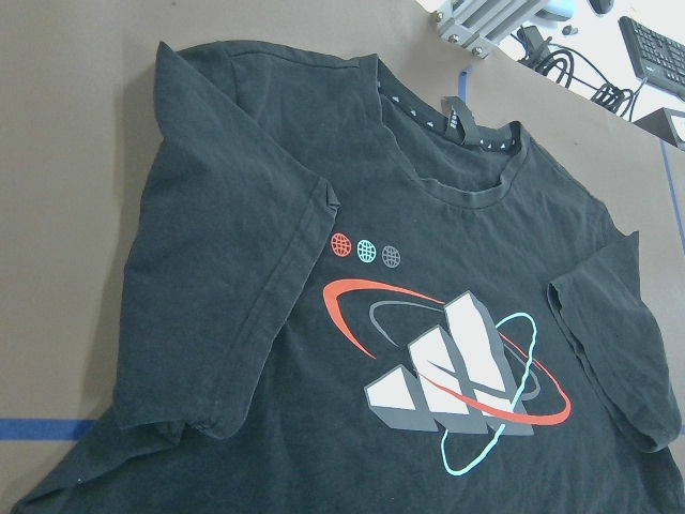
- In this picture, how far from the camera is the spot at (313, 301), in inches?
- 13.3 inches
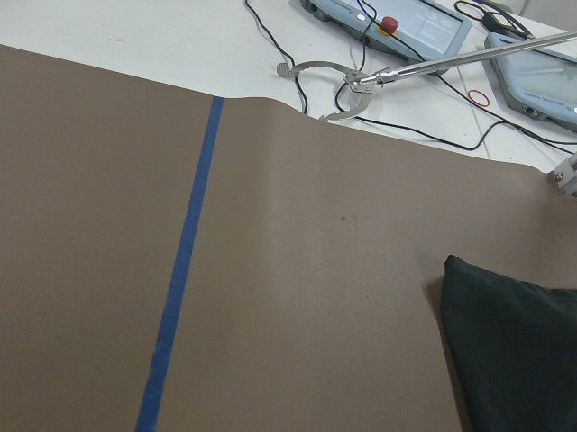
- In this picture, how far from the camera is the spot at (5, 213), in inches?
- 10.9 inches
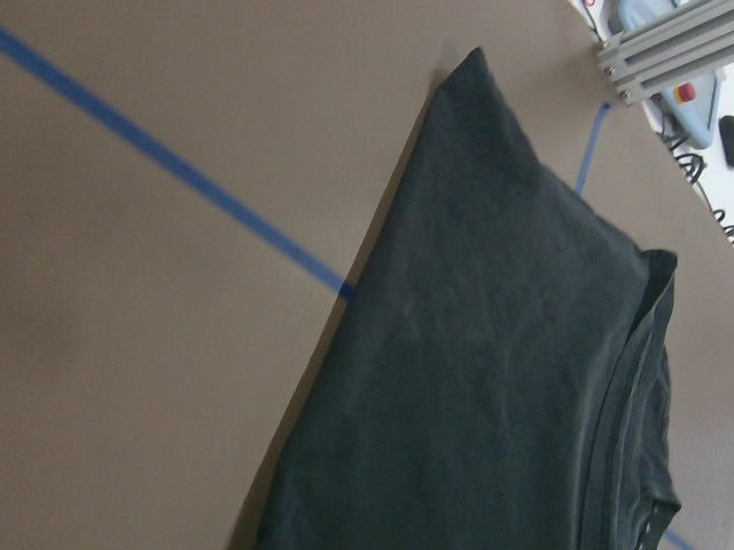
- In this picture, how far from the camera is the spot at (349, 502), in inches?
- 11.1 inches
